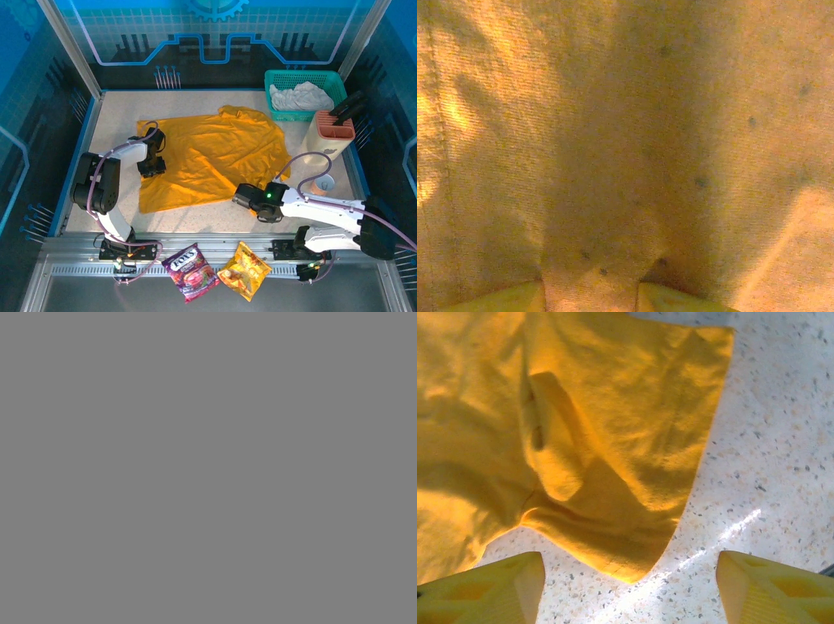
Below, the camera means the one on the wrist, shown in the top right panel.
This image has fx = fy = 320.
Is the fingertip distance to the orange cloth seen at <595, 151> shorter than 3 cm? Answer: no
